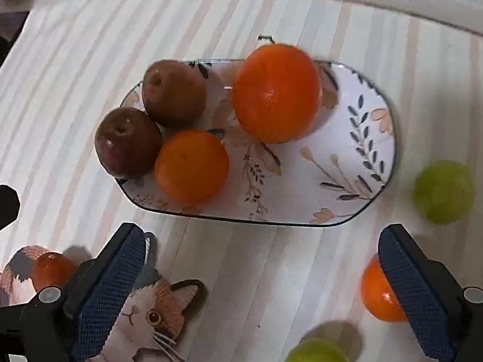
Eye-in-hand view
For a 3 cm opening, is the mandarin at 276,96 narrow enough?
No
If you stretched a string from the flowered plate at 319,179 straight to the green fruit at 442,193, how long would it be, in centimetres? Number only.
11.1
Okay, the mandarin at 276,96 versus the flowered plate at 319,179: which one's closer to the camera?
mandarin
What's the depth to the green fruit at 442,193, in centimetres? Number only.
22.9
